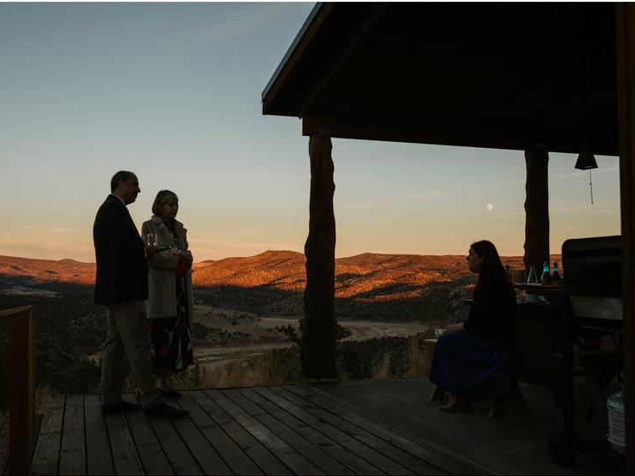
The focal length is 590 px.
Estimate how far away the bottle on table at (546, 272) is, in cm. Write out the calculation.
Opposite edges: (548, 261), (543, 284)
Physical span ≈ 23.6 cm
Span in the image = √((548 - 543)² + (284 - 261)²) = 24 px
Depth = focal length · physical span / span in the image = 590 · 23.6 / 24 = 580.2 cm
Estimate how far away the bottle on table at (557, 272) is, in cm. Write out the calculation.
Opposite edges: (553, 262), (558, 283)
Physical span ≈ 23.0 cm
Span in the image = √((558 - 553)² + (283 - 262)²) = 22 px
Depth = focal length · physical span / span in the image = 590 · 23.0 / 22 = 616.8 cm
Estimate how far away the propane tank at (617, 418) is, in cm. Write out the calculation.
Opposite edges: (618, 391), (619, 453)
Physical span ≈ 32.7 cm
Span in the image = √((619 - 618)² + (453 - 391)²) = 62 px
Depth = focal length · physical span / span in the image = 590 · 32.7 / 62 = 311.2 cm
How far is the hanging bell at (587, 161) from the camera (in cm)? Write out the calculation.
Opposite edges: (574, 165), (598, 165)
Physical span ≈ 26.9 cm
Span in the image = 598 - 574 = 24 px
Depth = focal length · physical span / span in the image = 590 · 26.9 / 24 = 661.3 cm
